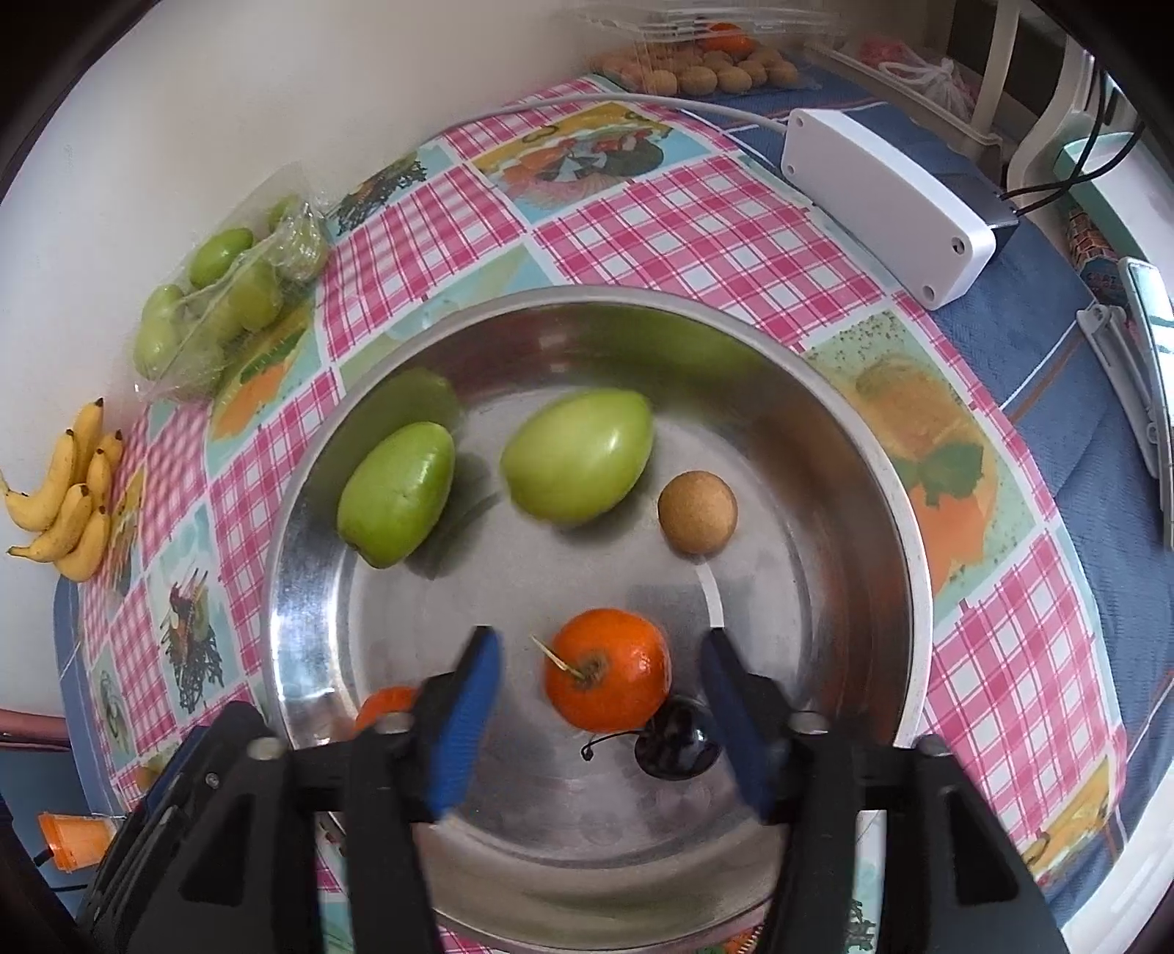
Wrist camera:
Prompt: Does the small brown fruit near <698, 505> stay within the width that fits between gripper fingers opened to 0.05 m? Answer yes or no.
Response: yes

Prompt: Which 3D move takes the steel bowl near <560, 853> to the small brown fruit near <698, 505>, stated as camera left/right, up/down and forward/back distances? Give it in metres.
Response: right: 0.044 m, up: 0.129 m and back: 0.002 m

Prompt: In camera-relative terms, what left/right, up/down and forward/back movement carries the steel bowl near <560, 853> to the position of the dark cherry near <679, 746>? Give it in metres.
Response: right: 0.037 m, up: 0.058 m and back: 0.016 m

